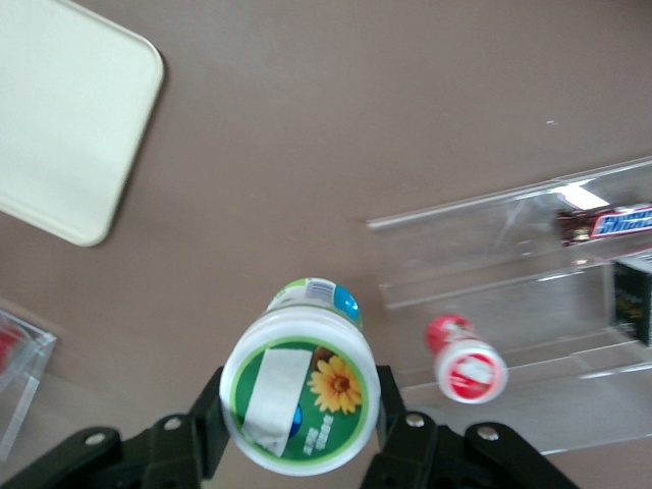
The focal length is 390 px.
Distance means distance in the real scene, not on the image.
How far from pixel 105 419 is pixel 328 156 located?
0.487 metres

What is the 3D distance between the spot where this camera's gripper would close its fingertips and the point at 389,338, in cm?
38.1

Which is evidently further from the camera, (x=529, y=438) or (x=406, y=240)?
(x=406, y=240)

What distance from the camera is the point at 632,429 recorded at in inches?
14.53

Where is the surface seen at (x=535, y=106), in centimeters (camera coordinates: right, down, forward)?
(24.0, -16.3, 45.6)

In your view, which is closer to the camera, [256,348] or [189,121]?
[256,348]

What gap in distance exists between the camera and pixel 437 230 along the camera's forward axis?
1.601 ft

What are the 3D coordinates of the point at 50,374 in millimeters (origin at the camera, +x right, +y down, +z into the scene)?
(-395, 182, 547)

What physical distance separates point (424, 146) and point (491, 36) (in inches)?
5.59

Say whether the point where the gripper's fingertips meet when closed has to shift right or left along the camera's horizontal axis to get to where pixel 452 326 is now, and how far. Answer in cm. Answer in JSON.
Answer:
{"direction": "right", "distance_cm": 13.2}

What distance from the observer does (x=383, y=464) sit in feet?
0.269

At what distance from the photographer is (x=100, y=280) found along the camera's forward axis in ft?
1.698

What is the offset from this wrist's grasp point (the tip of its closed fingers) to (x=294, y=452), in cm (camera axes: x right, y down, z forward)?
(-0.2, 1.6, -2.4)

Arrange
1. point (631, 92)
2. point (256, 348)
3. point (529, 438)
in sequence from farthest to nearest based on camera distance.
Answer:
point (631, 92)
point (529, 438)
point (256, 348)

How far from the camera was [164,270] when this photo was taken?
0.512 m

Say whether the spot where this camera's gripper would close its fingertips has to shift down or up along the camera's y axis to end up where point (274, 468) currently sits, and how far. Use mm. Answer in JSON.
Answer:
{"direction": "down", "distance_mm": 22}

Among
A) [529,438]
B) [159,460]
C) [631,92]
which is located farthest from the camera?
[631,92]

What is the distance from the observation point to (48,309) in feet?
1.733

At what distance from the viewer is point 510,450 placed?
0.299 feet

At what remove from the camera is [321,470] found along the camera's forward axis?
0.432 ft

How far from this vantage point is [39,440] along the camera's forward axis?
568 mm

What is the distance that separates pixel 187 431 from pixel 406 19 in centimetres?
47.5

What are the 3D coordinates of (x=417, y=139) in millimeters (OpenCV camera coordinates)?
(103, -127, 468)

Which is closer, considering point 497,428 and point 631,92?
point 497,428

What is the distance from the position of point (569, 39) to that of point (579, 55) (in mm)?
21

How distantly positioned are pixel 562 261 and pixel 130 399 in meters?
0.610

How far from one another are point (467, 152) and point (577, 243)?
0.179 metres
